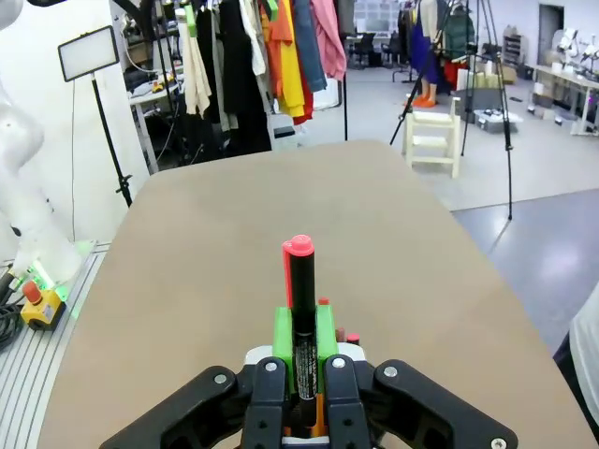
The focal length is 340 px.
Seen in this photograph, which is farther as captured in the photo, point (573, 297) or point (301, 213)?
point (573, 297)

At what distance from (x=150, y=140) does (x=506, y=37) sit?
21.868 ft

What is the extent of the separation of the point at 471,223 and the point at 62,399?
7.293 ft

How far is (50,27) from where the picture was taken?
3.581 feet

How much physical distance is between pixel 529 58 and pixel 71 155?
7324 millimetres

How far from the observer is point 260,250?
0.51 m

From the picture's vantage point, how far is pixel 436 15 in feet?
10.24

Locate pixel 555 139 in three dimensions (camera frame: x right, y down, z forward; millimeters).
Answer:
(2956, -1083, 3035)

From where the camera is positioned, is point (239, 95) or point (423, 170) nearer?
point (239, 95)

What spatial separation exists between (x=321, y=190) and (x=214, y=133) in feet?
8.30

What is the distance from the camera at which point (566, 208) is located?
201.0cm

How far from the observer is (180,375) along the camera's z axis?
1.116 feet

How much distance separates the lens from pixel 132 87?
3304 millimetres

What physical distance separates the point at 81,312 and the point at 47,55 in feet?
4.96

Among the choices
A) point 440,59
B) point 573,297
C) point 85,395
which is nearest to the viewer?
point 85,395

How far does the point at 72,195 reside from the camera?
1.53 meters

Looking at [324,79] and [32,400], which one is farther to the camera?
[324,79]

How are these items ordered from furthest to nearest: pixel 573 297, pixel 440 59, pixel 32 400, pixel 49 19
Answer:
pixel 440 59 → pixel 573 297 → pixel 49 19 → pixel 32 400

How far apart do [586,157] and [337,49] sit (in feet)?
10.10

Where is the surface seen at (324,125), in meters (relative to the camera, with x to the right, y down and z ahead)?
(0.261, -1.139, 3.472)

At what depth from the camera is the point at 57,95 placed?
4.208ft

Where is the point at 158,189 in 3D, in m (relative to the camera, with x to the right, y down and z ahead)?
(-0.319, -0.100, 0.722)

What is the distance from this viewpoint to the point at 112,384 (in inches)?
12.99
